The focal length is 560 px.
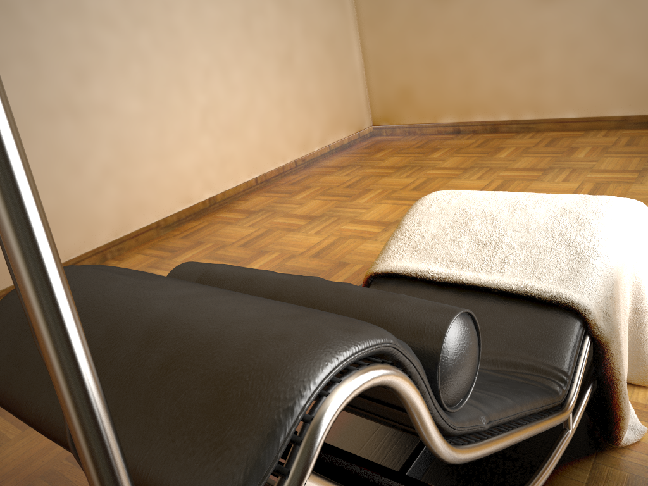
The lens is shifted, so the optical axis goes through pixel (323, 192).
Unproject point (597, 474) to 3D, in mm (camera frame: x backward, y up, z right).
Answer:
(-1277, -645, 624)

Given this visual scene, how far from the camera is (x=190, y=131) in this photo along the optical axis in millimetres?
3711

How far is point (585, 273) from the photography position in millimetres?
1277

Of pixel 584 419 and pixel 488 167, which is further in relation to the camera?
pixel 488 167

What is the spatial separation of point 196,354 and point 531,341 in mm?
903

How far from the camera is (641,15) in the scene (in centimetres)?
382

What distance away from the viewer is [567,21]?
4.10 m

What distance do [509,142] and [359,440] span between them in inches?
128

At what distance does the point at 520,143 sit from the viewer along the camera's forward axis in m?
4.21

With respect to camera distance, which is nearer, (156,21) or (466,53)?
(156,21)

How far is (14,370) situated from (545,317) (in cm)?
105

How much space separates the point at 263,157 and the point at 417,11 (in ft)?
6.12

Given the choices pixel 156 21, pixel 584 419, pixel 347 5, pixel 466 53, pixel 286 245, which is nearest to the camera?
pixel 584 419

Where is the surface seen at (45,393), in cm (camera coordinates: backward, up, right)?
(-60, -21, -30)

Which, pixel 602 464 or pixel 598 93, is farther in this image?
pixel 598 93

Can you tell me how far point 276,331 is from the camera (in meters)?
0.54

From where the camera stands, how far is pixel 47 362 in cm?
33

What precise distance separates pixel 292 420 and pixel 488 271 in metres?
1.03

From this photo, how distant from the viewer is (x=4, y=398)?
632mm

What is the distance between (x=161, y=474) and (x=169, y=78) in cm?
336

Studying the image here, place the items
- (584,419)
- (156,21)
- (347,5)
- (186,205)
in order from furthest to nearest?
1. (347,5)
2. (186,205)
3. (156,21)
4. (584,419)

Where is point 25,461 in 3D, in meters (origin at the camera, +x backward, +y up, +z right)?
(-1.66, -0.80, -0.89)

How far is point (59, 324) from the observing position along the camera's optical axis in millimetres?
323
